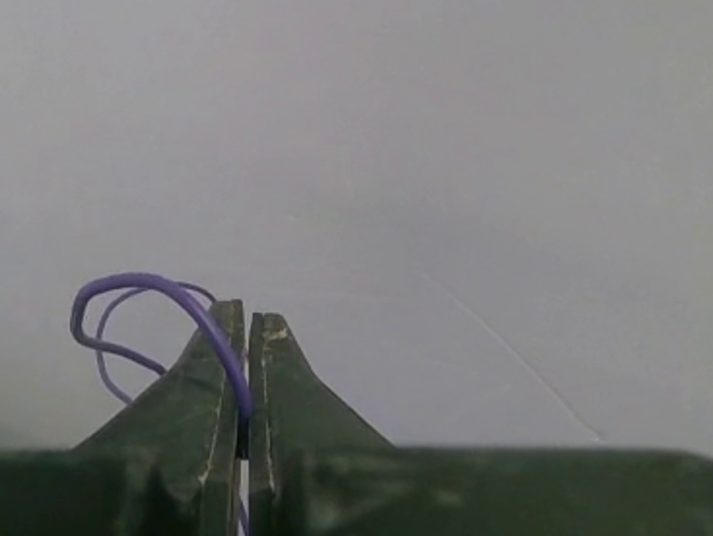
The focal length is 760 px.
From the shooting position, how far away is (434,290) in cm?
32.8

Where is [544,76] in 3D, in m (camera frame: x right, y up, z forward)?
(0.059, 0.061, 0.250)

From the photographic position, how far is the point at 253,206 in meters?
0.331

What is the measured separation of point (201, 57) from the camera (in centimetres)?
28.7

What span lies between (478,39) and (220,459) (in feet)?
0.662

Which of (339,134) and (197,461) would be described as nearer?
(197,461)

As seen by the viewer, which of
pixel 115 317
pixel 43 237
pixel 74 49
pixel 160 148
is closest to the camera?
pixel 74 49

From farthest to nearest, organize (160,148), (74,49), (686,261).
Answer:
(160,148) > (74,49) > (686,261)

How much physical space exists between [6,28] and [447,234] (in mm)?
208

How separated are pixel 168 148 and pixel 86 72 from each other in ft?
0.156

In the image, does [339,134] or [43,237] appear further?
[43,237]

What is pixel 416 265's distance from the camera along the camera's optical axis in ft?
1.052

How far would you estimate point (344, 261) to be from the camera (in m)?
0.335

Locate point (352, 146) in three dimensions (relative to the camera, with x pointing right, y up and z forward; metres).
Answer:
(-0.002, 0.046, 0.292)

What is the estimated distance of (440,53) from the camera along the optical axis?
255 mm

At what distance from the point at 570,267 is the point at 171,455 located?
0.789ft

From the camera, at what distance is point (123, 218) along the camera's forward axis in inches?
14.50

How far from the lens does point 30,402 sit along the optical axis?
56.5 cm

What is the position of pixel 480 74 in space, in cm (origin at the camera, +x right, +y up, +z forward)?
(4.0, 6.4, 25.6)

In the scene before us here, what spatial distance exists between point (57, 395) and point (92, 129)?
271mm

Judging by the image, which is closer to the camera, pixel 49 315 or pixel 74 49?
pixel 74 49

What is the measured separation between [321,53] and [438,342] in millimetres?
144

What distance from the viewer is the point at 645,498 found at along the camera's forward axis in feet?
0.117
